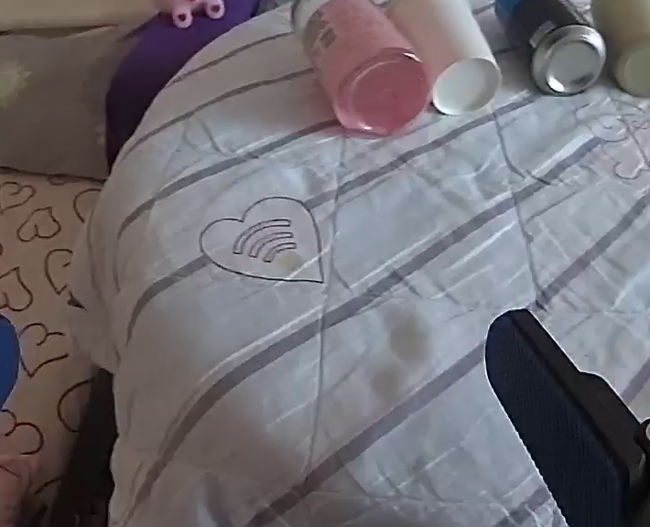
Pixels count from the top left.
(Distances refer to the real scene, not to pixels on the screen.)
The vector from point (555, 390) to point (90, 66) has a length of 1057 millimeters.
Seen from the camera, point (555, 390) lies at a depth of 92 millimeters.
In camera coordinates, point (229, 394) has a depth of 251 millimeters.
The camera sees point (345, 252) at a depth of 298 millimeters.
Point (2, 67) lies at roughly 964 millimeters from the camera.
From the viewpoint of this photo, point (489, 491) is 217 millimeters away.
The z-distance from the camera to point (90, 66) is 950 millimeters.
The camera sees point (568, 510) at a depth of 84 millimeters.
